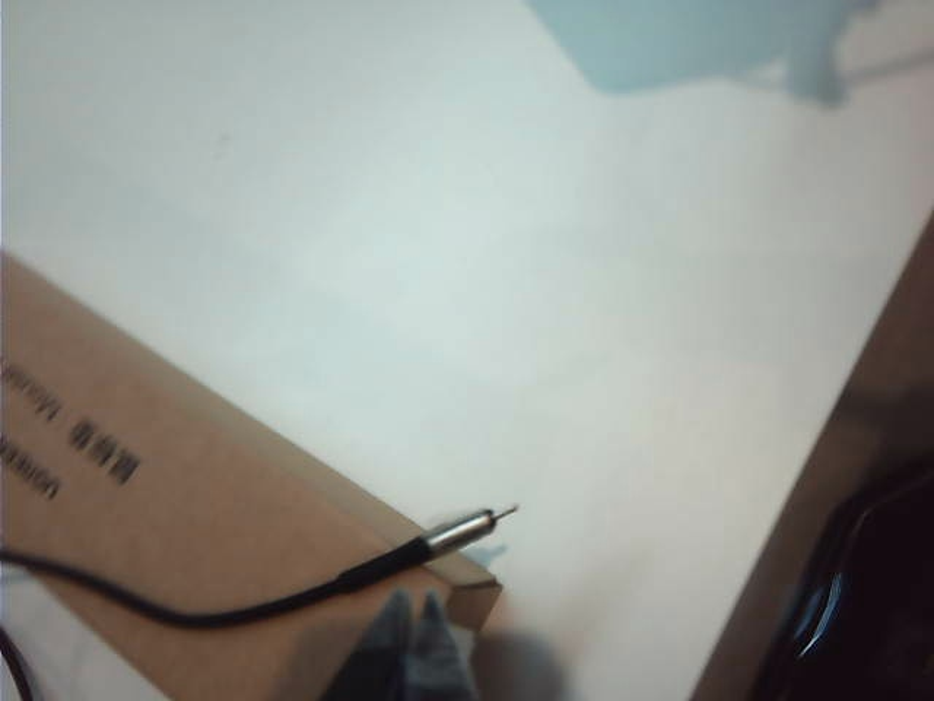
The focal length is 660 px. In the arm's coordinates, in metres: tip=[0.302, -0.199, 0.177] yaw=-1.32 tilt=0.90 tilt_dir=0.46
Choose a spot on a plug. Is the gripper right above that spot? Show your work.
Plug: at (470, 523)
Going straight down, the gripper lands at: (558, 613)
Offset right in the picture: about -0.012 m
Offset up in the picture: about 0.022 m
Picture right, in the arm's axes = (cos(yaw), sin(yaw)) = (cos(-1.32), sin(-1.32)) = (0.248, -0.969)
Picture up, in the arm's axes = (-sin(yaw), cos(yaw)) = (0.969, 0.248)
Move = offset right * picture right + offset up * picture up = -0.012 * (0.248, -0.969) + 0.022 * (0.969, 0.248) = (0.018, 0.017) m
Target = tip + move = (0.302, -0.199) + (0.018, 0.017) = (0.320, -0.182) m
Length of the move = sqrt(0.018^2 + 0.017^2) = 0.025 m
Lined up (within 0.02 m)? 0.025 >= 0.02, so no
